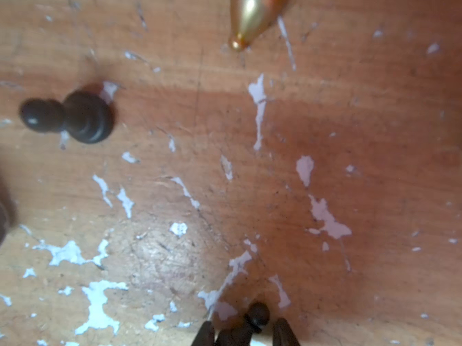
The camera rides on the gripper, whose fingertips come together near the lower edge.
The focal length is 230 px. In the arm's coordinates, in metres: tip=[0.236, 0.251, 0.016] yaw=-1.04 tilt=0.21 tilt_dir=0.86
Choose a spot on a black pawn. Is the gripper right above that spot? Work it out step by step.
Black pawn: at (236, 344)
Going straight down, the gripper lands at: (247, 333)
Error right in the picture ≈ -0.004 m
Error up in the picture ≈ 0.000 m
Picture right, in the arm's axes = (cos(yaw), sin(yaw)) = (cos(-1.04), sin(-1.04)) = (0.506, -0.862)
Picture up, in the arm's axes = (-sin(yaw), cos(yaw)) = (0.862, 0.506)
Move = error right × picture right + error up × picture up = -0.004 × (0.506, -0.862) + 0.000 × (0.862, 0.506) = (-0.002, 0.003) m
New position = tip + move = (0.236, 0.251) + (-0.002, 0.003) = (0.234, 0.254) m
Distance to move = √((-0.002)² + 0.003²) = 0.004 m
Lined up (within 0.02 m)? 0.004 < 0.02, so yes
